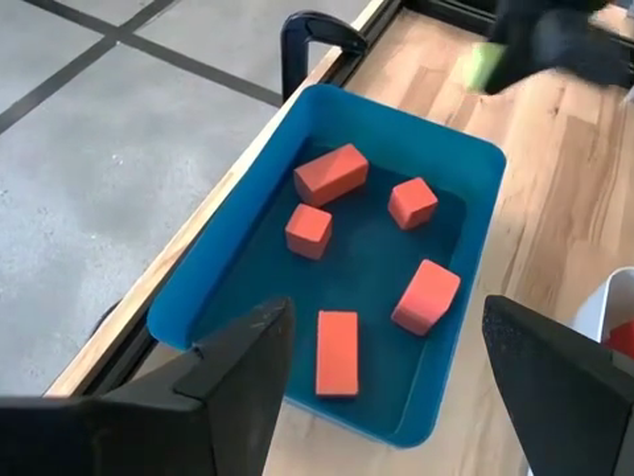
Operator: How wide does the hand have to open to take the orange block at 333,173? (Unit: millimeters)
Robot: 38
Operator: How much distance separates the camera from the small red-orange cube at 309,224? (Unit: millimeters)
Robot: 342
Operator: Longest side of the orange block at 333,173 — how long? (Unit: millimeters)
Robot: 67
